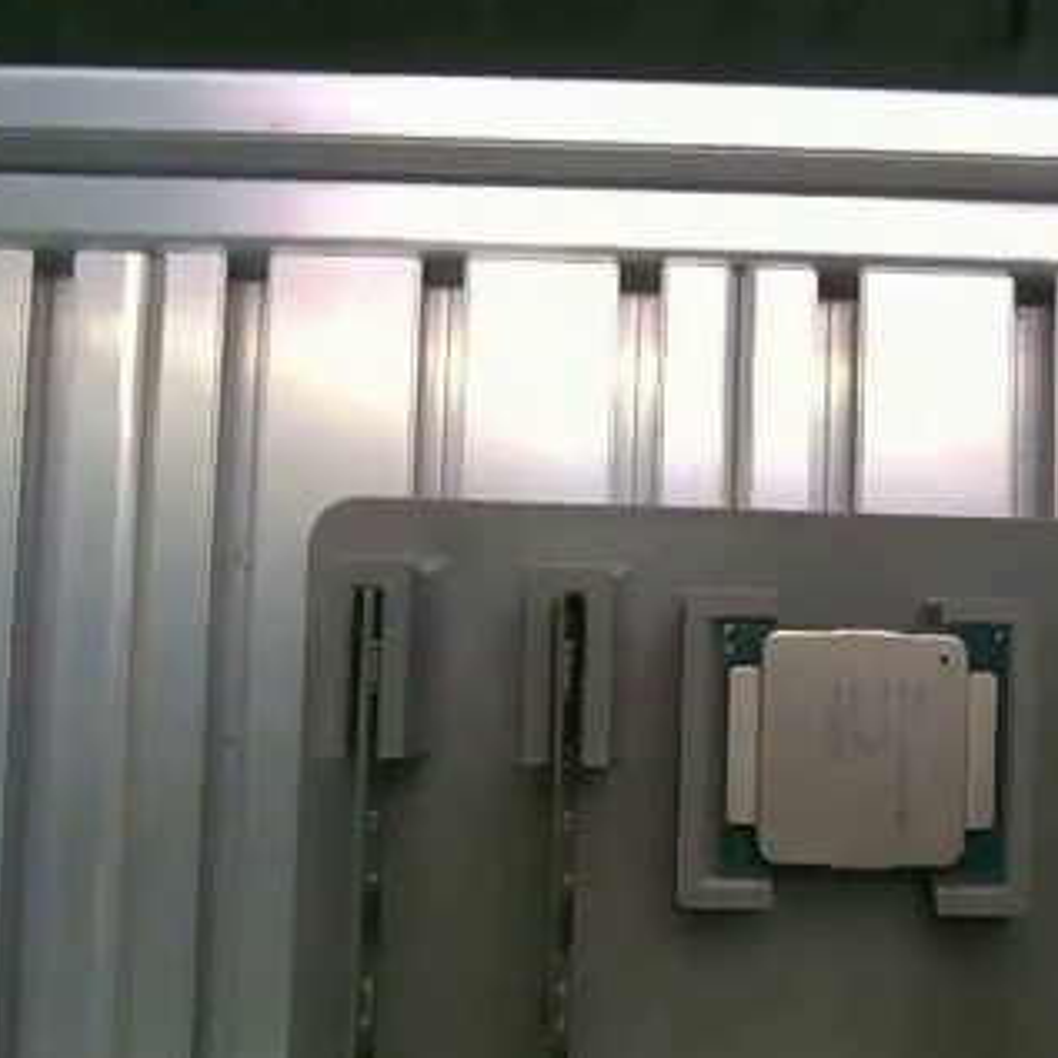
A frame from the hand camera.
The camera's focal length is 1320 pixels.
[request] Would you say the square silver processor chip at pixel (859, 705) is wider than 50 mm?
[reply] no
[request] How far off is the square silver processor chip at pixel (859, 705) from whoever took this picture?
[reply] 9.4 in
